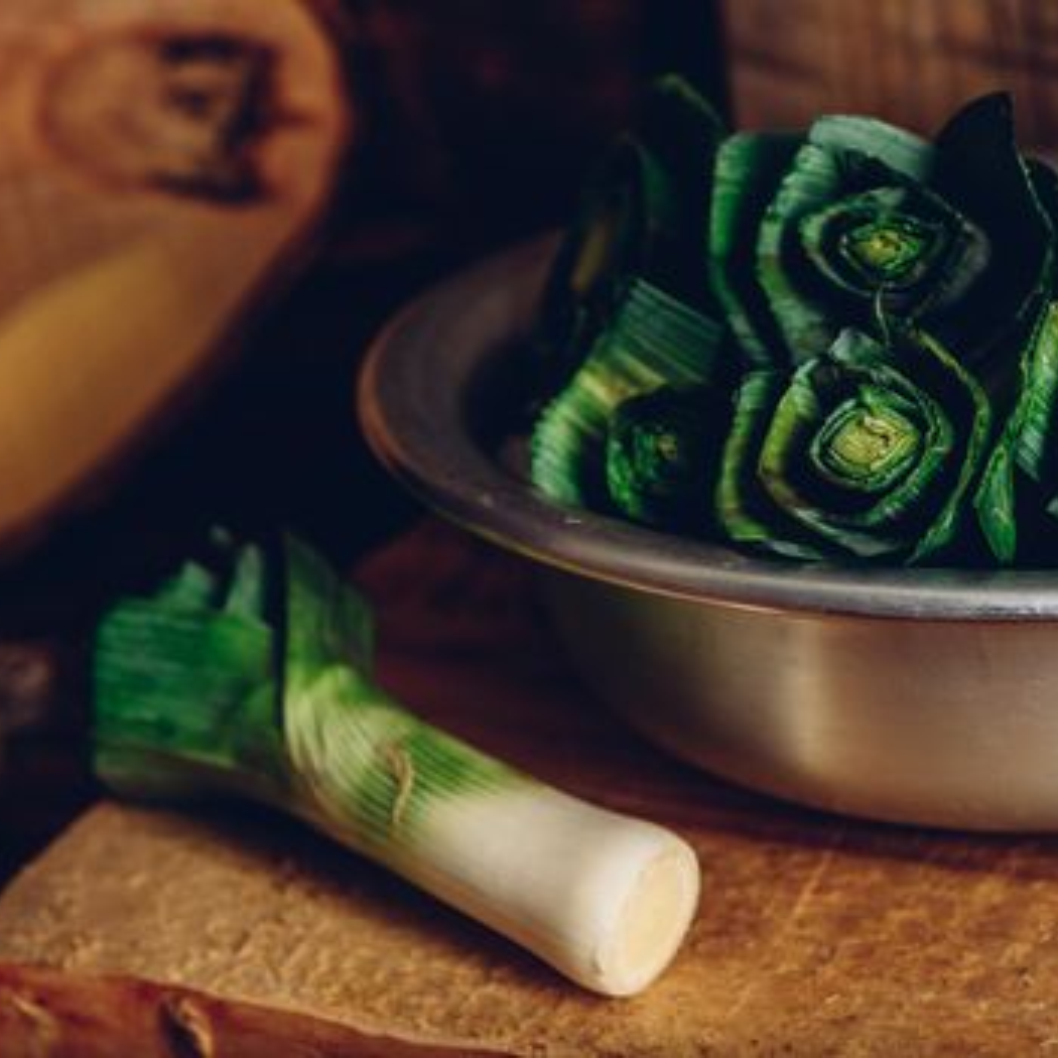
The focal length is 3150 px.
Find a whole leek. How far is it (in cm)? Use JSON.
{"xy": [373, 763], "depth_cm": 66.8}
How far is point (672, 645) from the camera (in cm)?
64.5
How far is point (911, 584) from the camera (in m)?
0.592
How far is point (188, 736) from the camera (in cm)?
69.6
